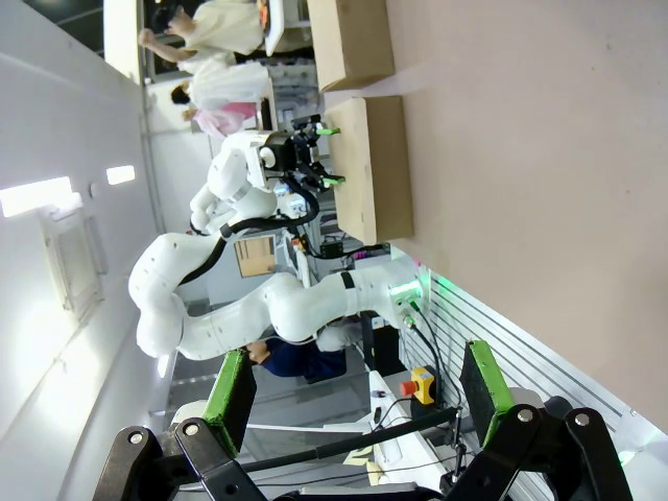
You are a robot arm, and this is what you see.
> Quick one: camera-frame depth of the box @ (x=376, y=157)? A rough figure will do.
60cm
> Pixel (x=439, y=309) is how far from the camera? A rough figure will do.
89cm
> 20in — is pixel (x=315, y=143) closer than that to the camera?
Nope
